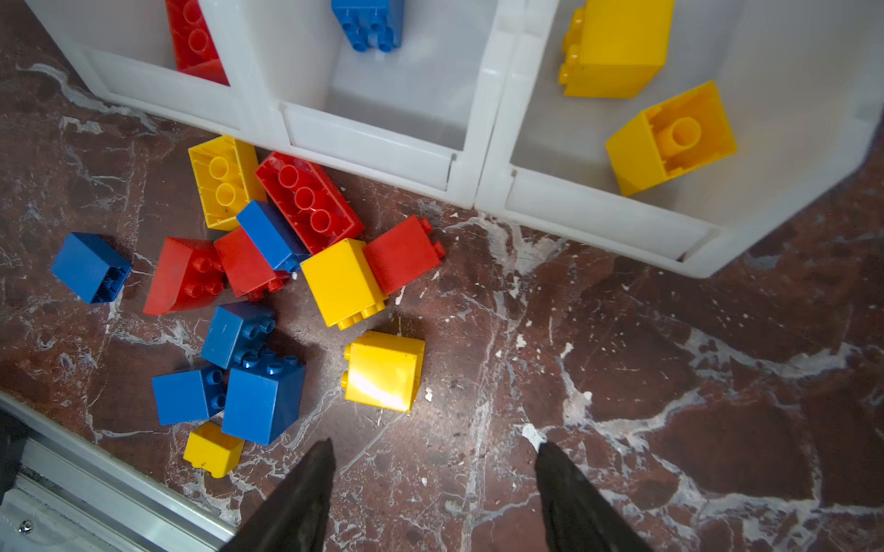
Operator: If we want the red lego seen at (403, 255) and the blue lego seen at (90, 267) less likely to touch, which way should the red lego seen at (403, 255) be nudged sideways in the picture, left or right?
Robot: Right.
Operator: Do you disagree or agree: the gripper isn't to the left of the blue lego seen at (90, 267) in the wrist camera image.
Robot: Agree.
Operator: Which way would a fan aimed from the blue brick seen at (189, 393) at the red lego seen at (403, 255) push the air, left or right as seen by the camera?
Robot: Right.
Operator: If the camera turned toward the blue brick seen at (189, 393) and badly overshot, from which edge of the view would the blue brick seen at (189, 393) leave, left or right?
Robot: Right.
